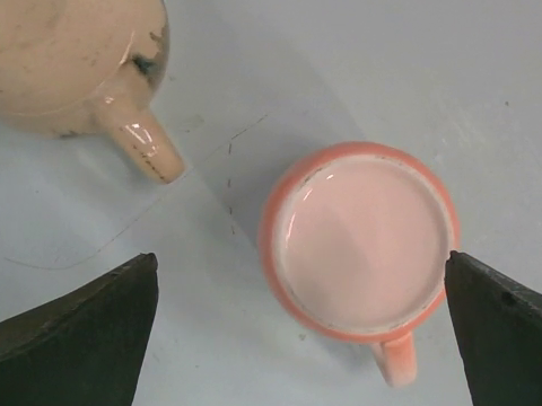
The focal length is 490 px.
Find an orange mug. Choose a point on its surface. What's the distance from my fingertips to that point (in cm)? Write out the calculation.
Where the fingertips would meet: pixel (302, 266), depth ~ 14.9 cm
Orange mug: pixel (358, 239), depth ~ 19.1 cm
Forward = object depth - fingertip depth = 19.1 - 14.9 = 4.2 cm
Right of the fingertips ~ 2.2 cm
Down from the fingertips ~ -0.5 cm
Straight-line distance = sqrt(forward**2 + right**2 + down**2) = sqrt(4.2**2 + 2.2**2 + (-0.5)**2) = 4.8 cm
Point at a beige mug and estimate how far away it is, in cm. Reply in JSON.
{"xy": [40, 34], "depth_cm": 18.3}
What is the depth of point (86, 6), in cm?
18.7
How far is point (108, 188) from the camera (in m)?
0.271
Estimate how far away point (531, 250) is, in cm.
28.4
